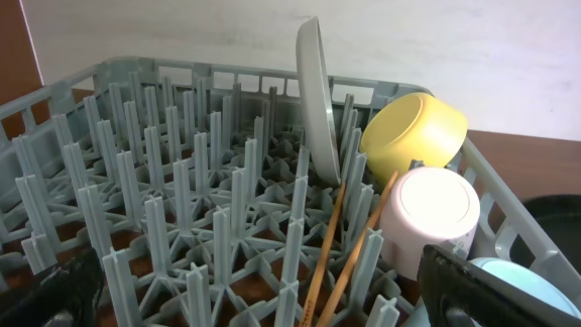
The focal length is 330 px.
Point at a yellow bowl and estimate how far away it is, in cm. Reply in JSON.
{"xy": [416, 131], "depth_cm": 32.7}
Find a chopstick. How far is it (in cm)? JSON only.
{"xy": [341, 283], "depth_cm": 24.2}
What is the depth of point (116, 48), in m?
0.624
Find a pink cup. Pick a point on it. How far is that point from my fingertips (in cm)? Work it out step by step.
Where the fingertips would meet: pixel (259, 265), depth ≈ 9.5 cm
Pink cup: pixel (431, 210), depth ≈ 22.6 cm
Ahead = object depth - fingertip depth = 22.6 - 9.5 = 13.1 cm
Right of the fingertips ≈ 11.7 cm
Down from the fingertips ≈ 0.9 cm
Distance = sqrt(ahead^2 + right^2 + down^2) = sqrt(13.1^2 + 11.7^2 + 0.9^2) = 17.6 cm
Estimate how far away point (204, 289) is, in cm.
19.1
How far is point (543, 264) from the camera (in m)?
0.205
